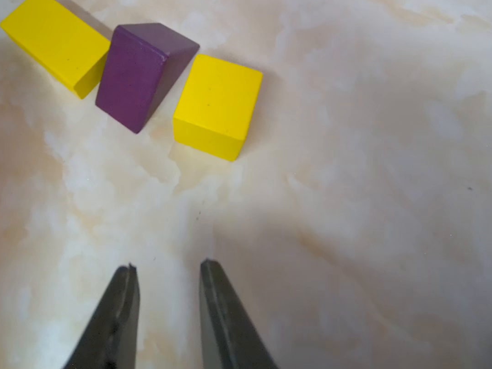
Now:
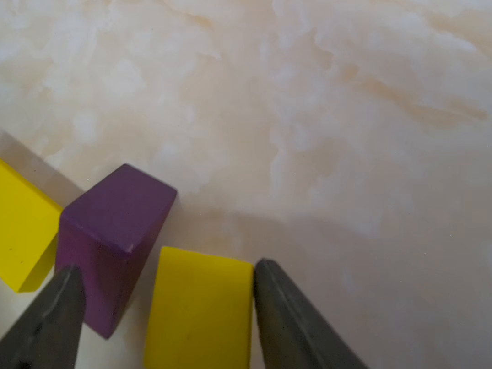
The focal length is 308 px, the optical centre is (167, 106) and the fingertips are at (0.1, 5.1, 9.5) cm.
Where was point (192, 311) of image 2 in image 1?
[212, 92]
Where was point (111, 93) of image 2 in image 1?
out of view
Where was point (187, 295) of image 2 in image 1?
[211, 82]
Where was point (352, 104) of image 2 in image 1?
[349, 1]
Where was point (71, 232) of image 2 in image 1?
[122, 41]
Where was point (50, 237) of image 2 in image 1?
[101, 55]
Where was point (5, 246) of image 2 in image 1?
[64, 57]
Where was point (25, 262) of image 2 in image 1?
[80, 68]
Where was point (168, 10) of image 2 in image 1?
out of view
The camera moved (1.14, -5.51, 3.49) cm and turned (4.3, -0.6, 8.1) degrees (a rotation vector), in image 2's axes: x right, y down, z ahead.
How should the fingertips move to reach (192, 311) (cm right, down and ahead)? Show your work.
Match in image 1: (212, 92)
Lens distortion: small
Without the rotation = (212, 92) rotated by (-4.3, 0.6, -8.1) degrees = (214, 109)
Parallax in y = 109 - 311 = -202 px
Pixels from centre = 109 - 106 = 3 px
Depth = (focal length × move down - pixels from centre × move ahead) / parallax = (308 × (-5.51) - 3 × 3.49) / (-202) = (-1697.08 - 10.47) / (-202) = -1707.55 / (-202) = 8.5 cm
Right of the camera ≈ 0.7 cm
Down from the camera ≈ 5.3 cm
Offset = (right, down, depth) - fingertips = (0.7, 5.3, 8.5) - (0.1, 5.1, 9.5) = (0.6, 0.2, -1.0) cm
Between the fingers? yes
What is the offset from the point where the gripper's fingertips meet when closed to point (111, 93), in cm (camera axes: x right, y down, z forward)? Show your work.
Match in image 1: out of view, so can't triangulate
Estimated depth ≈ 16.3 cm
Right of the camera = (x - centre x) × depth / focal length = (111 - 167) × 16.3 / 308 = -3.0 cm
Down from the camera = (y - centre y) × depth / focal length = (93 - 106) × 16.3 / 308 = -0.7 cm
Offset = (right, down, depth) - fingertips = (-3.0, -0.7, 16.3) - (0.1, 5.1, 9.5) = (-3.1, -5.8, 6.8) cm
Between the fingers? no
